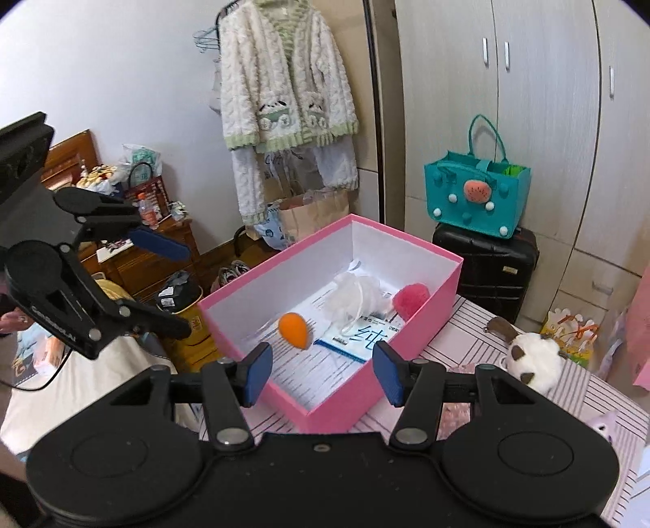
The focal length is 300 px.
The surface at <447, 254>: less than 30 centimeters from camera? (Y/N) N
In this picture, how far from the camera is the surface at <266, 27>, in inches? About 31.6 inches from the camera.
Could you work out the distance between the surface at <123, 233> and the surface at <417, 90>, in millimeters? Approximately 1055 millimeters.
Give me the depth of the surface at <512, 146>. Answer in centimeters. I'd say 77.5 centimeters.
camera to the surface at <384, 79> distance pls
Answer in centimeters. 97.9 centimeters from the camera.
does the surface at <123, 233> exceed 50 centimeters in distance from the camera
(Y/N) N
